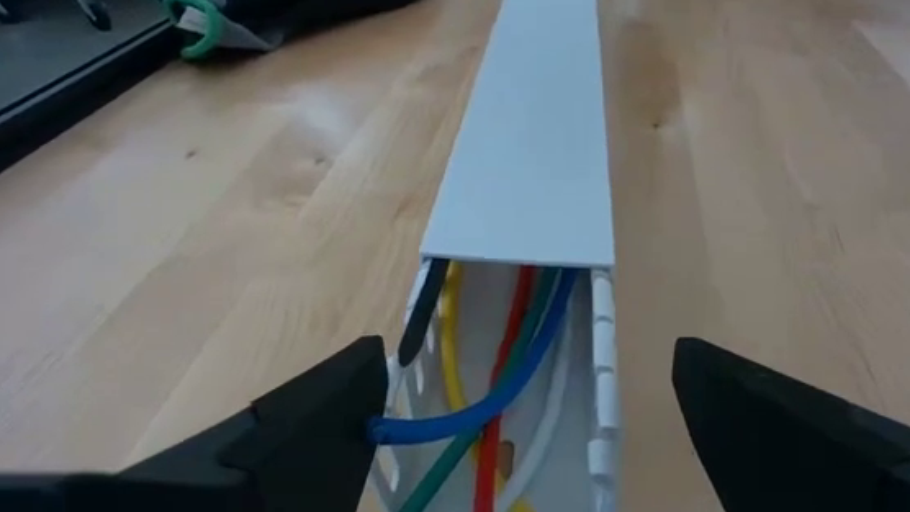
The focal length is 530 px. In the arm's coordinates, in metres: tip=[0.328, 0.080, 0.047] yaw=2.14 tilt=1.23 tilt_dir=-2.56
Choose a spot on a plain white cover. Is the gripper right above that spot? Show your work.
Plain white cover: pixel (522, 208)
Spot straight below the gripper: (532, 480)
Error right in the image ≈ -0.001 m
Error up in the image ≈ 0.045 m
Image right, in the arm's axes = (cos(yaw), sin(yaw)) = (cos(2.14), sin(2.14)) = (-0.539, 0.842)
Image up, in the arm's axes = (-sin(yaw), cos(yaw)) = (-0.842, -0.539)
Move = error right * image right + error up * image up = -0.001 * (-0.539, 0.842) + 0.045 * (-0.842, -0.539) = (-0.037, -0.025) m
New position = tip + move = (0.328, 0.080) + (-0.037, -0.025) = (0.291, 0.055) m
Distance to move = sqrt((-0.037)^2 + (-0.025)^2) = 0.045 m
Lined up (within 0.02 m)? 0.045 >= 0.02, so no
